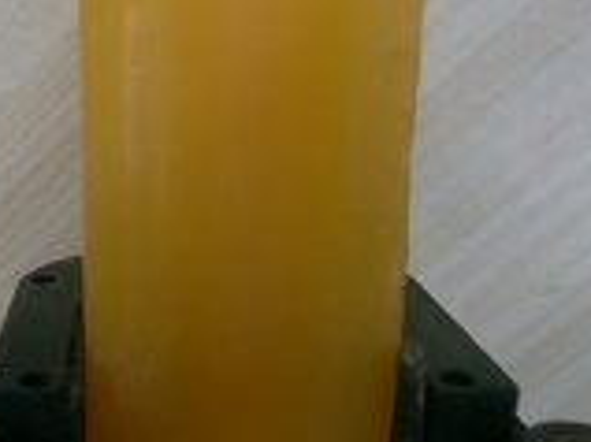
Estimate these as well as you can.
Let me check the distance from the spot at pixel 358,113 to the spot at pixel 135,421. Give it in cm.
3.6 centimetres

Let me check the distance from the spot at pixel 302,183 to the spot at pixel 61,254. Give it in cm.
9.5 centimetres

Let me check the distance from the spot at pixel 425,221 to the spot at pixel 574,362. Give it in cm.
4.8 centimetres

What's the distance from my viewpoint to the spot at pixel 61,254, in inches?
6.1 inches

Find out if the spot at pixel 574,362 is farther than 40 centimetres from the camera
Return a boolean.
false

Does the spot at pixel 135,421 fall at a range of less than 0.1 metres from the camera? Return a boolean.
true

